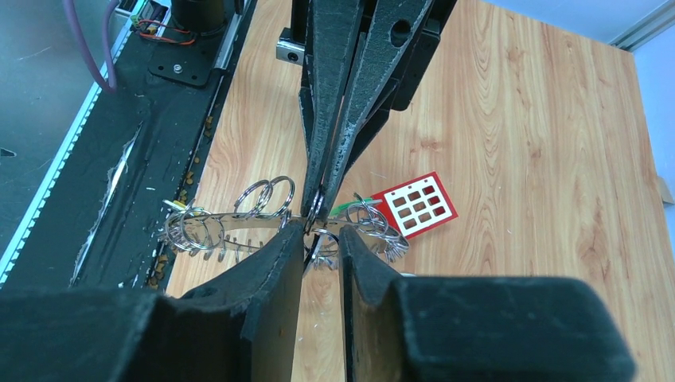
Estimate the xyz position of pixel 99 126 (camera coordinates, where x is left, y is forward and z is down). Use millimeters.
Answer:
(263, 380, -71)

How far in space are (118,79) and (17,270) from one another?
0.227 m

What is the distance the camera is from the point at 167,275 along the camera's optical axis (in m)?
0.359

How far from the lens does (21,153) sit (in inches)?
13.93

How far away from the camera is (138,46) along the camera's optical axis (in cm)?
42.2

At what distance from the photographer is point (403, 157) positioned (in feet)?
1.535

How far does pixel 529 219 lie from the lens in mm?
486

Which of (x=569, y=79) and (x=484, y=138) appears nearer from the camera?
(x=484, y=138)

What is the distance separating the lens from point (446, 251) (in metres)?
0.438

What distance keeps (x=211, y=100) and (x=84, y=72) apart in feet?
0.474

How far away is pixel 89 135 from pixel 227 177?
0.506 ft

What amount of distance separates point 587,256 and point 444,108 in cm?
29.8

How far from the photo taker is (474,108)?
528 millimetres

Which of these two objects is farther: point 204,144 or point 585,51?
point 585,51

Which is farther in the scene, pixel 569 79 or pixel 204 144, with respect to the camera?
pixel 569 79

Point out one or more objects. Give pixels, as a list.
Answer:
- purple cable (80, 39)

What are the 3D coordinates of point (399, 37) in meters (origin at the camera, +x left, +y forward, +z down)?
(-0.025, 0.131, -0.058)

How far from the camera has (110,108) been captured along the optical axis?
0.389m
